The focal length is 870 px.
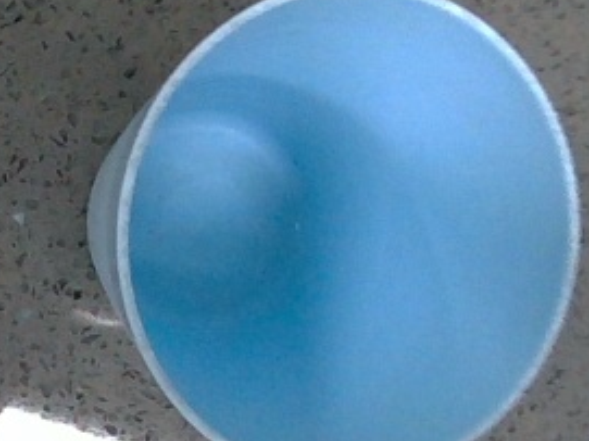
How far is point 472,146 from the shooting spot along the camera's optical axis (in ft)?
0.539

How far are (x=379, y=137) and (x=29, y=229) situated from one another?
0.082 meters

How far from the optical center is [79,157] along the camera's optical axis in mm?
202

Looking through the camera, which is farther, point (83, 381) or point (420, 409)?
point (83, 381)

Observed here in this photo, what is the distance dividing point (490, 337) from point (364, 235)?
1.74 inches

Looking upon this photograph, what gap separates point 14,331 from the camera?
0.642 ft

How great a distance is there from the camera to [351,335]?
0.598ft

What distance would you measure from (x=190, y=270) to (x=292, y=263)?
2.5 centimetres

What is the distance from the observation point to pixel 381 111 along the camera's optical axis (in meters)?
0.178

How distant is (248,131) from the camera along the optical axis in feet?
0.671

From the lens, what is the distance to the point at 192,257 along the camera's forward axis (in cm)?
20.7

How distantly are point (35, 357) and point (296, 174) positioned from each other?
0.075 metres

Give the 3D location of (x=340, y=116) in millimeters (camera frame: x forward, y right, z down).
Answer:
(188, 9, -22)

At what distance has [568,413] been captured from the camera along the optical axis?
0.859 ft

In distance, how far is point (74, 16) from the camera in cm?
20.2

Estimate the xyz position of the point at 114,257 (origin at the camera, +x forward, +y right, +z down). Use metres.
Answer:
(0.127, -0.027, 0.005)

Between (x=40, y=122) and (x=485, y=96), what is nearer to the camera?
(x=485, y=96)

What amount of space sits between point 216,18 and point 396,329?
3.58 inches

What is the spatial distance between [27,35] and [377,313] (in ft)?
0.332

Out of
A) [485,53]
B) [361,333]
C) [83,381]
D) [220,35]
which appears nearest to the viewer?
[220,35]

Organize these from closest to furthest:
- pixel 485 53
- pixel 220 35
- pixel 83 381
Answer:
pixel 220 35, pixel 485 53, pixel 83 381

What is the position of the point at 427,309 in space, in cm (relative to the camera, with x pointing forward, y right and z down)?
(17.5, 2.5, 1.7)

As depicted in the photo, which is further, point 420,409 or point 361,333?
point 361,333
